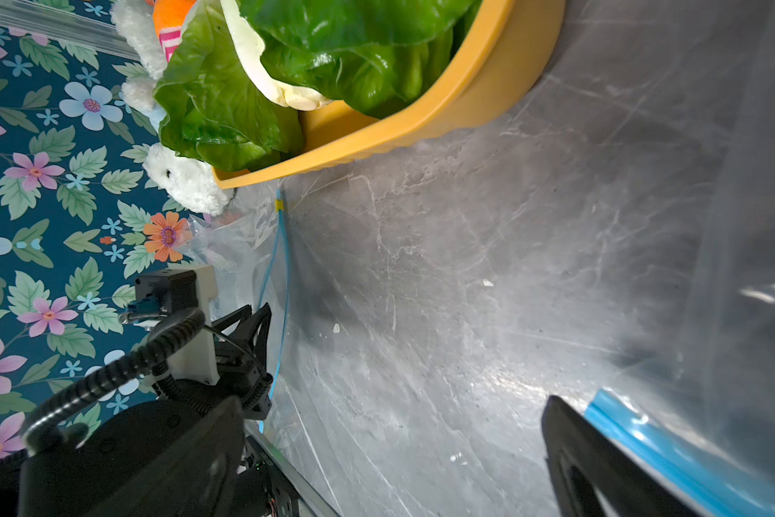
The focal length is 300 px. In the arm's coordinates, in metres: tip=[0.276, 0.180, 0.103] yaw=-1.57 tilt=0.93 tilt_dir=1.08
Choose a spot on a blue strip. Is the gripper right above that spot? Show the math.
Blue strip: pixel (638, 437)
Going straight down, the gripper lands at: (523, 339)
Offset right in the picture ≈ 0.047 m
Offset up in the picture ≈ -0.025 m
Picture right, in the arm's axes = (cos(yaw), sin(yaw)) = (cos(-1.57), sin(-1.57)) = (0.001, -1.000)
Picture up, in the arm's axes = (-sin(yaw), cos(yaw)) = (1.000, 0.001)
Move = offset right × picture right + offset up × picture up = 0.047 × (0.001, -1.000) + (-0.025) × (1.000, 0.001) = (-0.025, -0.047) m
New position = tip + move = (0.276, 0.180) + (-0.025, -0.047) = (0.251, 0.133) m
Distance to move = √((-0.025)² + (-0.047)²) = 0.053 m
Lined up (within 0.02 m)? 0.053 ≥ 0.02, so no
